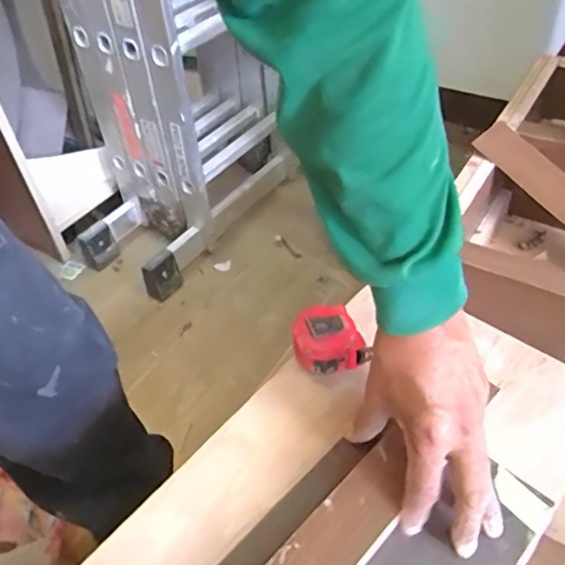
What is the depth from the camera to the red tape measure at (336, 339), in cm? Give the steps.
Edges: (293, 348), (371, 348)
Physical size across the view ~ 7.6 cm
Size in the image = 371 - 293 = 78 px
Focal length ~ 550 px
Distance = focal length * physical size / size in the image = 550 * 7.6 / 78 = 53.6 cm
